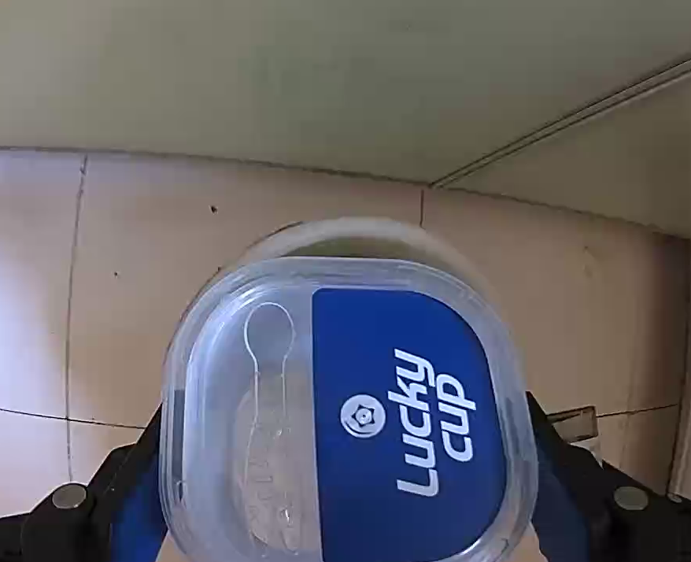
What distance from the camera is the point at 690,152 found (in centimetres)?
23.7

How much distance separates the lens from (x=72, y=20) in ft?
0.562

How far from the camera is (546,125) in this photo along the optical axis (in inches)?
9.72

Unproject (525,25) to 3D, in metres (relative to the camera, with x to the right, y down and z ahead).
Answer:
(0.073, -0.104, 0.168)

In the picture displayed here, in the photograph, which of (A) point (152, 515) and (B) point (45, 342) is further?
(B) point (45, 342)

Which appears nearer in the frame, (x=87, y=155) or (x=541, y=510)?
(x=541, y=510)

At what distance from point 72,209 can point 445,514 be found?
32.5cm

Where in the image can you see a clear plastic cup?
(271, 438)

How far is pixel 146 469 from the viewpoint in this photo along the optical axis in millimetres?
81

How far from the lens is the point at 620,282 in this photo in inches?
16.56

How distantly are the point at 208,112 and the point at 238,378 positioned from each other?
0.753 ft

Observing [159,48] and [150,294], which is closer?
[159,48]

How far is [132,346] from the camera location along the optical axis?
12.56 inches

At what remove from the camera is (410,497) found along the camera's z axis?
0.252 ft

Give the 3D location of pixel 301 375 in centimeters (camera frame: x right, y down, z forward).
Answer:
(-0.8, 1.7, 8.4)

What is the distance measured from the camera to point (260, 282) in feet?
0.298

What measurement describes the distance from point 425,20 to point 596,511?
7.16 inches

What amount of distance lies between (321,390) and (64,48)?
224 millimetres
